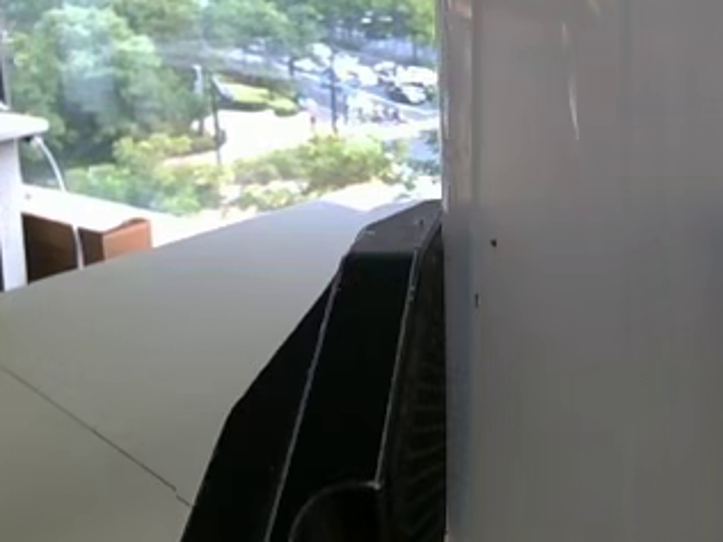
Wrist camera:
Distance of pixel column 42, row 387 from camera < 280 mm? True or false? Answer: False.
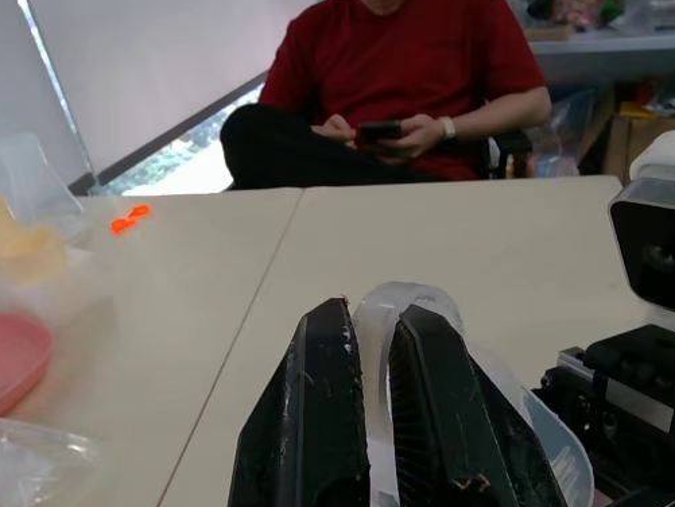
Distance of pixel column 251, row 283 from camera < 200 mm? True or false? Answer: False.
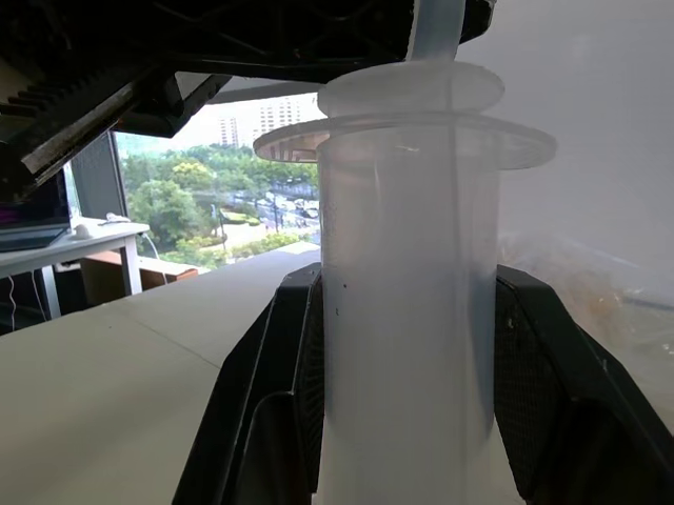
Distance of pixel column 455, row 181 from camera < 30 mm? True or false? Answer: False.
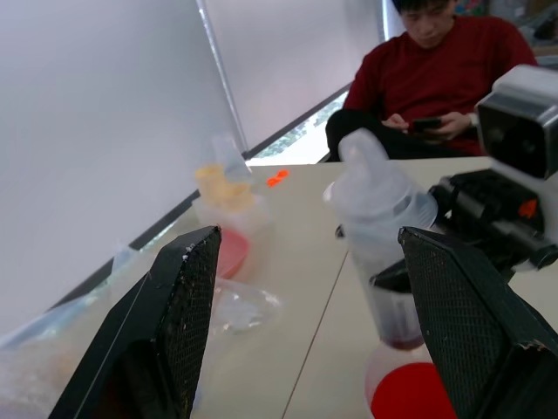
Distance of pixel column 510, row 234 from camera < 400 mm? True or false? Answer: True.
